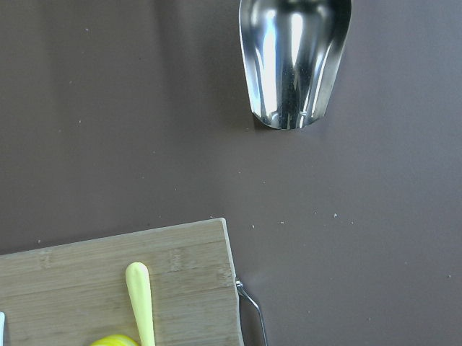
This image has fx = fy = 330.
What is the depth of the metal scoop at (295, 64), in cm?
30.3
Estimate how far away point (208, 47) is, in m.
0.335
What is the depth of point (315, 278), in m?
0.328
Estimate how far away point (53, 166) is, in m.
0.353
